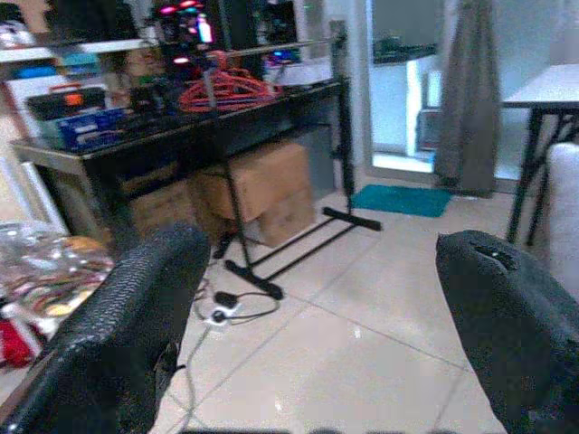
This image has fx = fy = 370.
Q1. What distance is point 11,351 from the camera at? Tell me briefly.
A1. From where the picture was taken, point 11,351 is about 118 cm away.

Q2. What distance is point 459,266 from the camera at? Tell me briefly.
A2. From where the picture was taken, point 459,266 is about 9 cm away.

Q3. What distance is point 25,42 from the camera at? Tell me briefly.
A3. From where the picture was taken, point 25,42 is about 135 cm away.

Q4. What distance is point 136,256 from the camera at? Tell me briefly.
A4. From where the picture was taken, point 136,256 is about 7 cm away.

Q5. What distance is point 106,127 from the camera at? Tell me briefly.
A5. From where the picture was taken, point 106,127 is about 132 cm away.

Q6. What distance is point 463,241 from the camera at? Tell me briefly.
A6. From where the picture was taken, point 463,241 is about 9 cm away.

